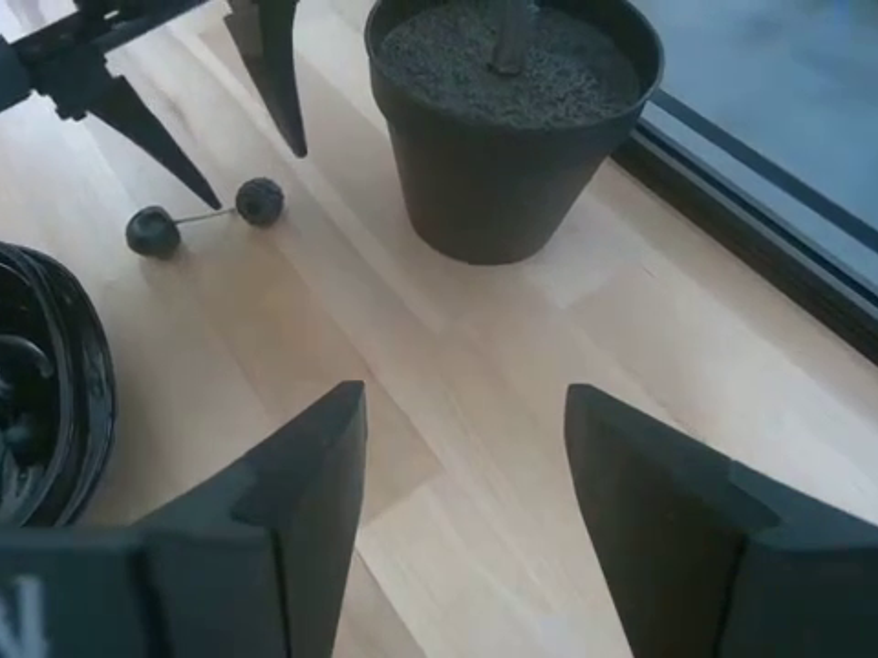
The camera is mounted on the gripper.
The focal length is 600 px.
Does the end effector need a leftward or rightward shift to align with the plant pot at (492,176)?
right
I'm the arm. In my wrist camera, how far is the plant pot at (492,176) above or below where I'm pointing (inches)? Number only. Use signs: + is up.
1.2
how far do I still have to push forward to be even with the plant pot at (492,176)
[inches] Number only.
5.9
